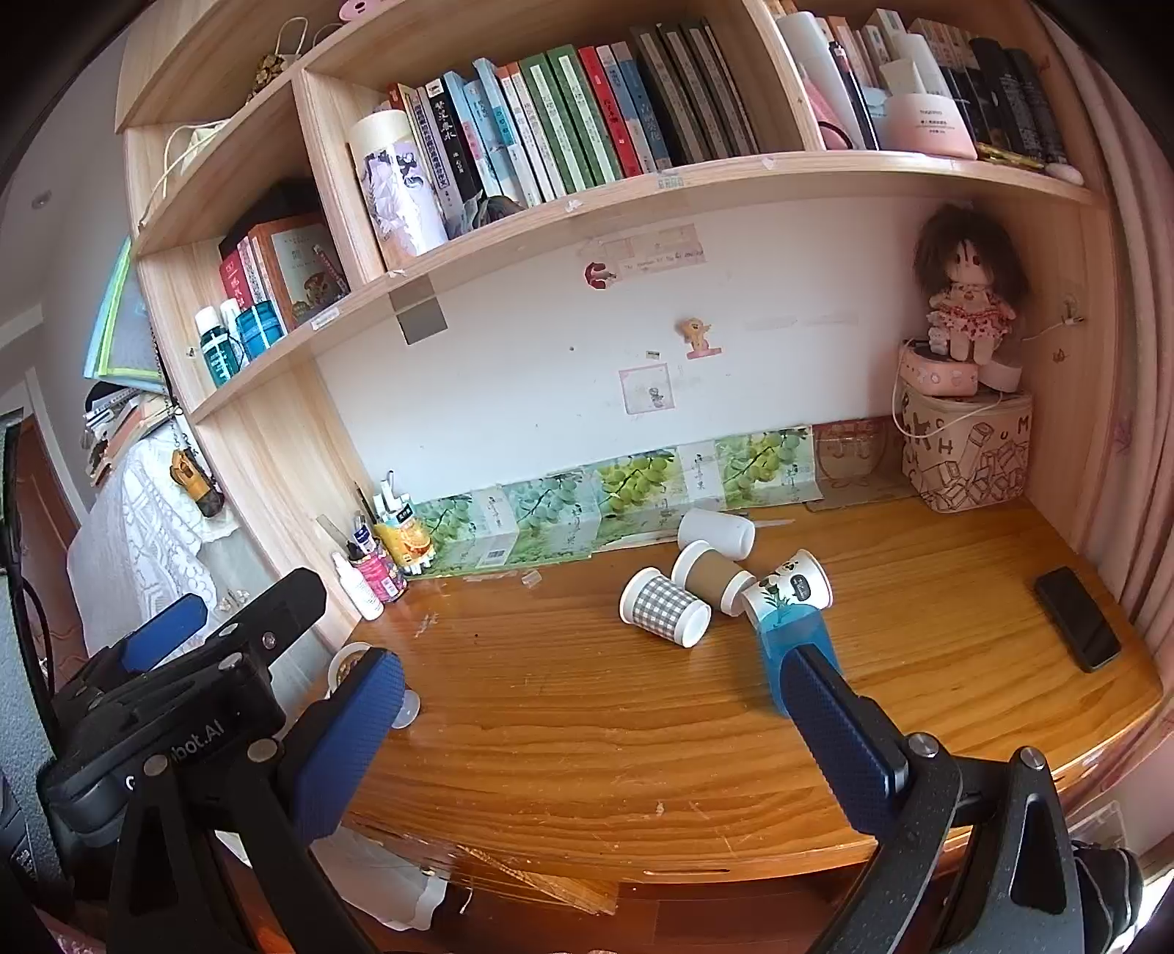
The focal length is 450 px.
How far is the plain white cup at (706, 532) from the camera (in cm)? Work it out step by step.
Physical size ≈ 10.2 cm
Edge pixels: (679, 526), (753, 542)
Size in the image = sqrt((753 - 679)^2 + (542 - 526)^2) = 76 px
Distance from the camera = focal length * physical size / size in the image = 450 * 10.2 / 76 = 60.4 cm
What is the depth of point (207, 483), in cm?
47.3
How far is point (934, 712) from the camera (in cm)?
30.8
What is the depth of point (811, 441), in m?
0.64
